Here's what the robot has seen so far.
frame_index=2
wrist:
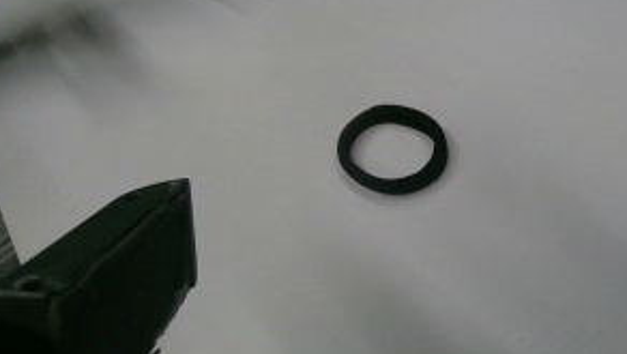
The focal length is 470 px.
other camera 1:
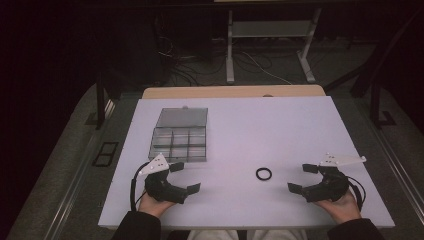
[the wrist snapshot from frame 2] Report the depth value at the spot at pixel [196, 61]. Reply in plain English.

The distance from the camera to the spot at pixel [196, 61] comes out to 11.6 inches.

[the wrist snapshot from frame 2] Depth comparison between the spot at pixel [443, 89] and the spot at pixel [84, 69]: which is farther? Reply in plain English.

Between the spot at pixel [443, 89] and the spot at pixel [84, 69], the greater distance from the camera belongs to the spot at pixel [84, 69].

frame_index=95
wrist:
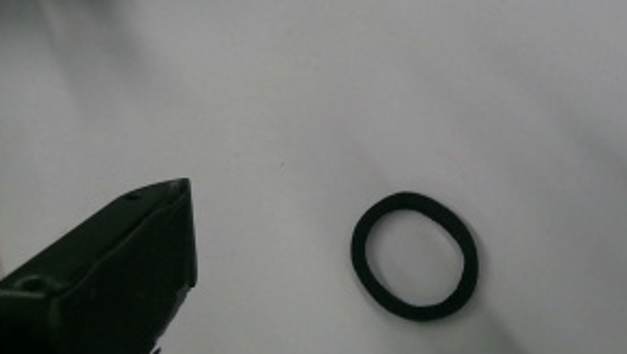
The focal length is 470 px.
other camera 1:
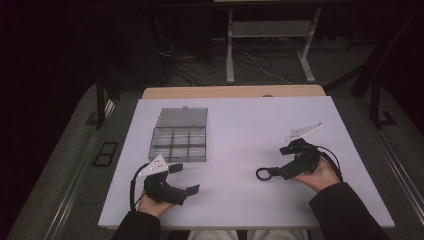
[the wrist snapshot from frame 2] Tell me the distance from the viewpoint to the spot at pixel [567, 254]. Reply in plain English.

The depth of the spot at pixel [567, 254] is 5.8 inches.

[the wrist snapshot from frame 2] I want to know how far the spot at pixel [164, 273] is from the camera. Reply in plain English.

The camera is separated from the spot at pixel [164, 273] by 3.0 inches.

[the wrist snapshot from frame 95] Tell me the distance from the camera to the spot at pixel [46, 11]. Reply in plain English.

The camera sees the spot at pixel [46, 11] at a depth of 12.3 inches.

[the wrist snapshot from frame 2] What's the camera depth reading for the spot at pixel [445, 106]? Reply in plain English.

The depth of the spot at pixel [445, 106] is 7.9 inches.

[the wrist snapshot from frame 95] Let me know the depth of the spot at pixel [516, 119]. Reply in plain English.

The camera is separated from the spot at pixel [516, 119] by 7.0 inches.

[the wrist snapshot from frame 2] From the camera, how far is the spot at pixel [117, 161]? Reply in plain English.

The camera is separated from the spot at pixel [117, 161] by 10.3 inches.

